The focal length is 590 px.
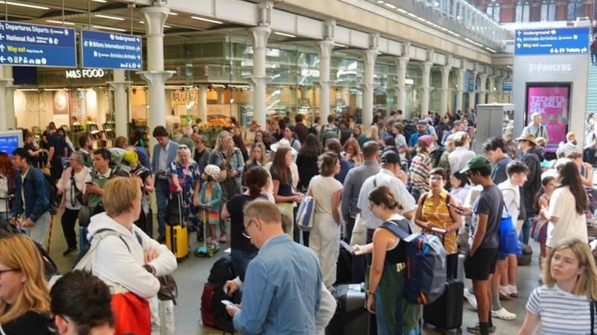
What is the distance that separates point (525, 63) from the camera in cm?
1450

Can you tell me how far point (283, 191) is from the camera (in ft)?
23.8

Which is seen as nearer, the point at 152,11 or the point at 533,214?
the point at 533,214

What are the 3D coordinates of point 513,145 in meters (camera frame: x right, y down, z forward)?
(4.00, -0.40, 10.91)

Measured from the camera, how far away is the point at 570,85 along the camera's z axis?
14.1m

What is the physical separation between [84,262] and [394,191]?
367cm

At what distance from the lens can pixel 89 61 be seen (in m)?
10.2

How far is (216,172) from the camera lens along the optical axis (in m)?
8.39

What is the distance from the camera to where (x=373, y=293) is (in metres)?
4.31

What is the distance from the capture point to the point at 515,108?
48.2 ft

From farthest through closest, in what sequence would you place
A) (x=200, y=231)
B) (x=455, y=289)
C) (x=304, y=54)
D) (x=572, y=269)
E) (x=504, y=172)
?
(x=304, y=54)
(x=200, y=231)
(x=504, y=172)
(x=455, y=289)
(x=572, y=269)

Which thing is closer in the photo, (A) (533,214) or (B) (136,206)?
(B) (136,206)

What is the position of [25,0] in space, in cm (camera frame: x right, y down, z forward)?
(-602, -369, 1325)

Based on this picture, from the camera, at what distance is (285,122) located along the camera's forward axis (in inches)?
588

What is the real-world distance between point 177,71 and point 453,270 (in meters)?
14.6

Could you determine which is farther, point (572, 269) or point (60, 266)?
point (60, 266)

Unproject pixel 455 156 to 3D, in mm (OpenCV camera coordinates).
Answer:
(2359, -162, 8817)

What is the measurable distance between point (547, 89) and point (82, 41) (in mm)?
10687

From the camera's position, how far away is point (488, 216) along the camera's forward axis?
5322mm

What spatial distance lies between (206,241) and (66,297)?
662 centimetres

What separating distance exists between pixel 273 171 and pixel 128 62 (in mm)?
4995

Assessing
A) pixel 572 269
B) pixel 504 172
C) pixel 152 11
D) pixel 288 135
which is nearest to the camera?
pixel 572 269

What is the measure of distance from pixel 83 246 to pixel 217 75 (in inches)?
464
